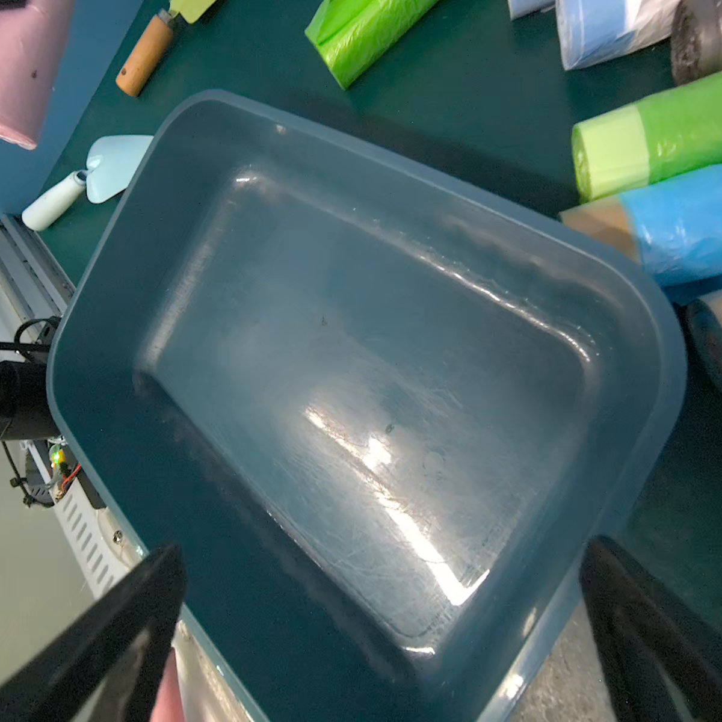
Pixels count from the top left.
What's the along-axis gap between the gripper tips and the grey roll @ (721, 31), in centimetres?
16.8 centimetres more.
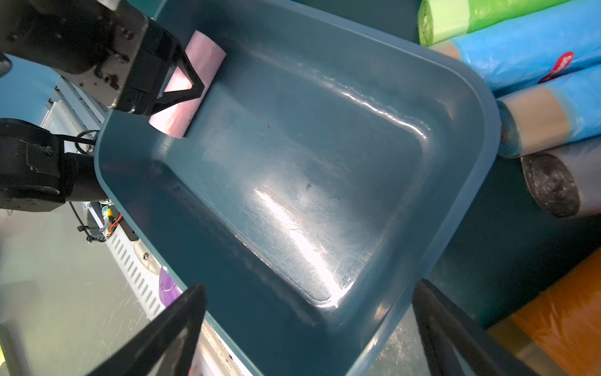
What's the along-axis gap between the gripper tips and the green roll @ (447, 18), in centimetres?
14.8 centimetres more.
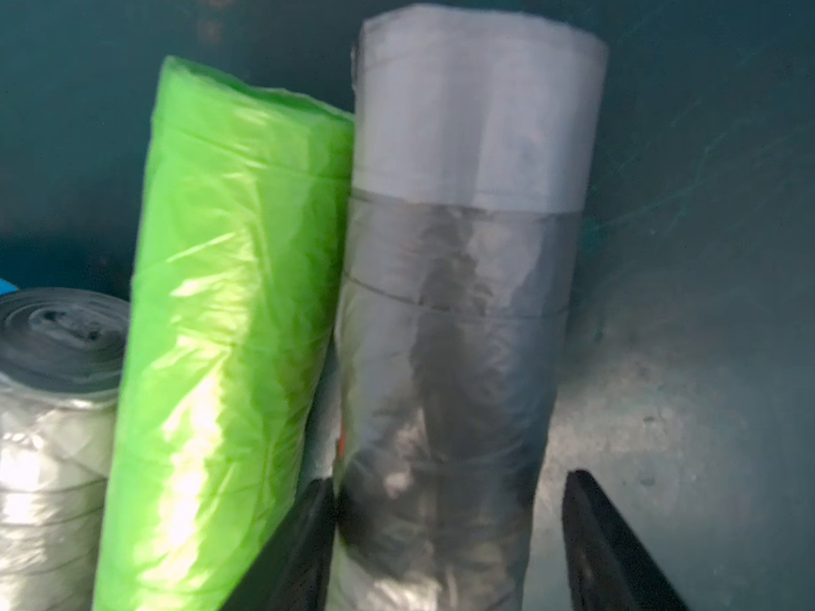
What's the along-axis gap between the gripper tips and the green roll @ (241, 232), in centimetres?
1.3 centimetres more.
